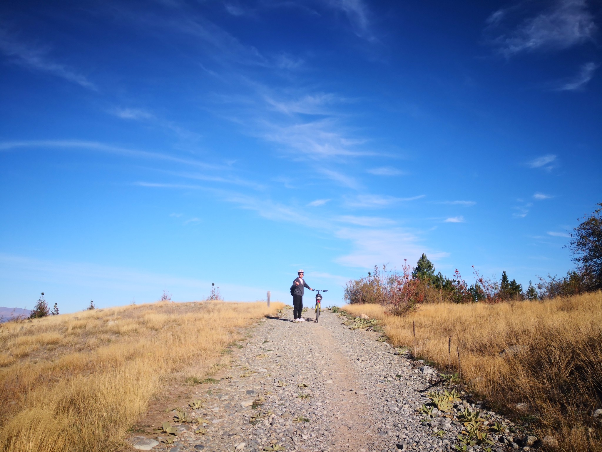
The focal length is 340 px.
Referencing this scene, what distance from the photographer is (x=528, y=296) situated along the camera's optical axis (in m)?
24.8

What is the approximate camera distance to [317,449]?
4.79 metres

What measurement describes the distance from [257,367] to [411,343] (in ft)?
18.4

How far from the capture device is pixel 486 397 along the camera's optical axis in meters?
6.48

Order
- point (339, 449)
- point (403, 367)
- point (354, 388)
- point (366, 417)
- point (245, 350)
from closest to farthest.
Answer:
point (339, 449), point (366, 417), point (354, 388), point (403, 367), point (245, 350)

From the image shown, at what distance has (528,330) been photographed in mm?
9656

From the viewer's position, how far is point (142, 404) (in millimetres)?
5867

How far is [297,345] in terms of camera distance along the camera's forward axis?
1220cm

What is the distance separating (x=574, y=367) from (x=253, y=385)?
6672 mm

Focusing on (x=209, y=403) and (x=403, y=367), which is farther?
(x=403, y=367)

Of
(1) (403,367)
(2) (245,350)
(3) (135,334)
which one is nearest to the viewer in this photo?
(1) (403,367)

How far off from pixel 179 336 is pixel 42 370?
4821mm

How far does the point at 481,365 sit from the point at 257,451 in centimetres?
583

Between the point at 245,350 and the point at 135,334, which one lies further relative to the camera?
the point at 135,334

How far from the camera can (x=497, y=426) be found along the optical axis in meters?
5.37

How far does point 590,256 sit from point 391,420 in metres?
22.8

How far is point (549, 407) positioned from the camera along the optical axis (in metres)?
5.56

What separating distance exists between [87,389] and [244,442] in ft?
12.0

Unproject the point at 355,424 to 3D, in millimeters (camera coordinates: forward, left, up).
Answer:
(5684, -917, -3347)

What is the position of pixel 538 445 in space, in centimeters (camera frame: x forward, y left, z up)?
(482, -340, -314)

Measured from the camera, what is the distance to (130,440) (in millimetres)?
4797

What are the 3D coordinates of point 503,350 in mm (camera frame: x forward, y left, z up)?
(8812, -5305, -3256)

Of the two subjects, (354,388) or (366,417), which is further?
(354,388)
